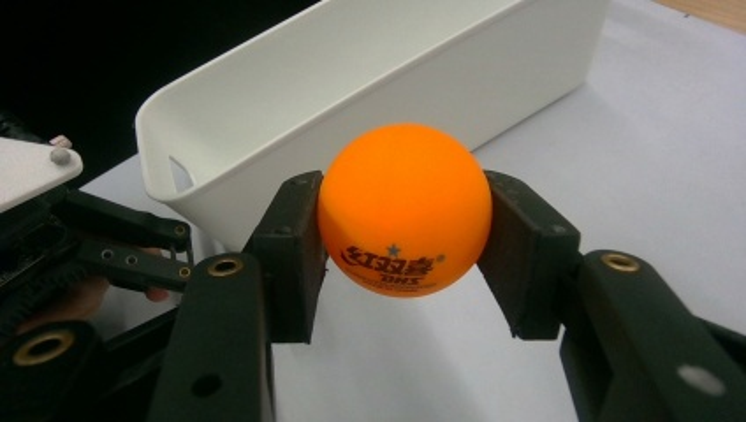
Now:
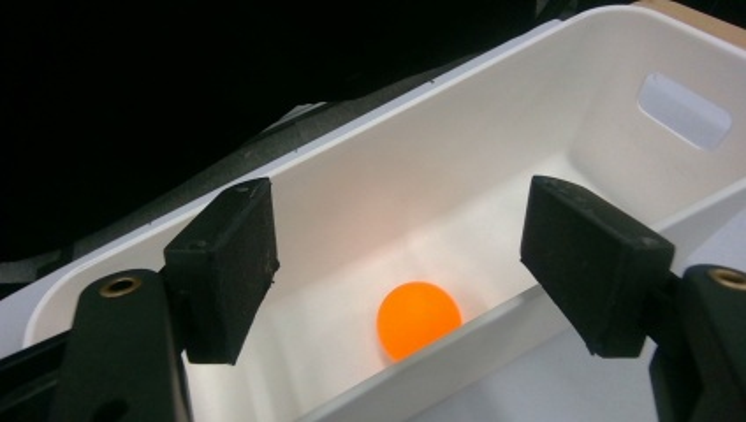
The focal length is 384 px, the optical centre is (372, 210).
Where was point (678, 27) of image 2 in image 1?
out of view
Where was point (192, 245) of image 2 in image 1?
on the gripper
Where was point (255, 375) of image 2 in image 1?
hidden
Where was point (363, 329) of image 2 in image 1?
hidden
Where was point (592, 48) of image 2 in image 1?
out of view
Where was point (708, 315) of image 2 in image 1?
on the gripper
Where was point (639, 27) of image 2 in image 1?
out of view
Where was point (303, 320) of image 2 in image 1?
hidden
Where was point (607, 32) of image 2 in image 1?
out of view
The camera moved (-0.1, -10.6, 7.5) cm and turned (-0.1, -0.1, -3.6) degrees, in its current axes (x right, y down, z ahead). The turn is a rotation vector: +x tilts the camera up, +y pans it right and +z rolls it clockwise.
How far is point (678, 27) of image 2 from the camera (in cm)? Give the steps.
Match in image 1: out of view, so can't triangulate
Depth by eye ≈ 15.6 cm
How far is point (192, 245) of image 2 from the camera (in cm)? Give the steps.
Match in image 1: it moves with the camera, so can't triangulate
Depth by eye ≈ 7.1 cm
